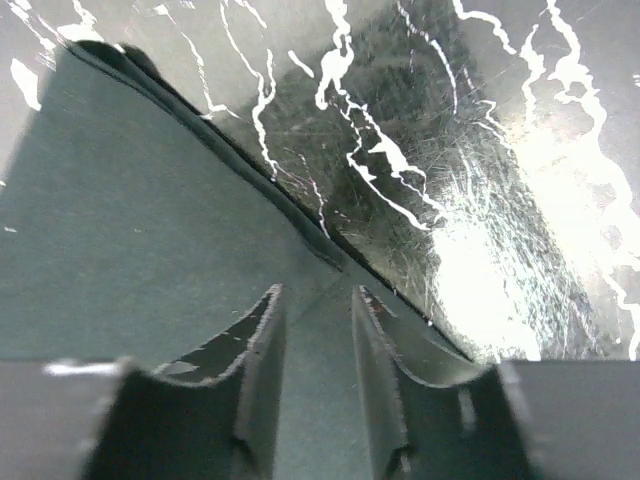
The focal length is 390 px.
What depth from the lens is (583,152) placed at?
14.3 centimetres

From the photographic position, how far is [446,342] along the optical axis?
178mm

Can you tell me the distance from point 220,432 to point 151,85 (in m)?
0.14

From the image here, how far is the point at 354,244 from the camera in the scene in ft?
0.55

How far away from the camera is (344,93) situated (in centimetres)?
14.7

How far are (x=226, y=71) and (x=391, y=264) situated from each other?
10.2 centimetres

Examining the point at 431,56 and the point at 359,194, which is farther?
the point at 359,194

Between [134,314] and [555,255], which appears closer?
[555,255]

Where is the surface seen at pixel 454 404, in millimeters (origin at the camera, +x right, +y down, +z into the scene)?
(15, 19, 45)

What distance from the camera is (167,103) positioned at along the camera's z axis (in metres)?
0.16

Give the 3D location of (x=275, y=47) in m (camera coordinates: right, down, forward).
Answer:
(-0.018, -0.073, 0.145)

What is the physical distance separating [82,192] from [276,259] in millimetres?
95

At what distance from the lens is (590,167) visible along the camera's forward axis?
144 millimetres

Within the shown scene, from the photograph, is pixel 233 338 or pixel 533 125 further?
pixel 533 125

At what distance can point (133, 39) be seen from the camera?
5.94 inches

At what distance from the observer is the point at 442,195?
15.5cm

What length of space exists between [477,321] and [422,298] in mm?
27
